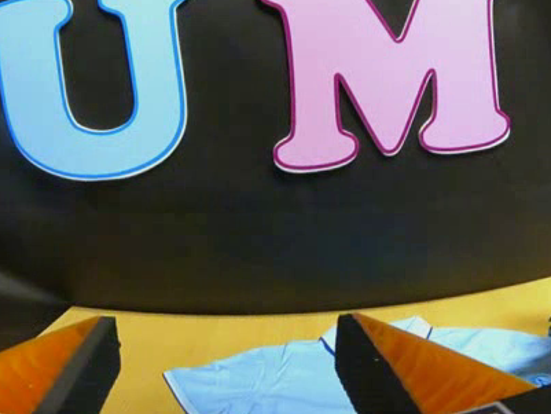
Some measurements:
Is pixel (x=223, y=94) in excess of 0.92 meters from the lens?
No
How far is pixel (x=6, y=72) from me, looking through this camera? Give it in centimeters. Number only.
55.4
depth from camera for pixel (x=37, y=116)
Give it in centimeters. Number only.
58.6
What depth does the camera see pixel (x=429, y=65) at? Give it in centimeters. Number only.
56.8
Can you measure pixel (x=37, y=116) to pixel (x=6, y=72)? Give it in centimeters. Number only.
9.7
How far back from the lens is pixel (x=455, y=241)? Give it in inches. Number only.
27.4
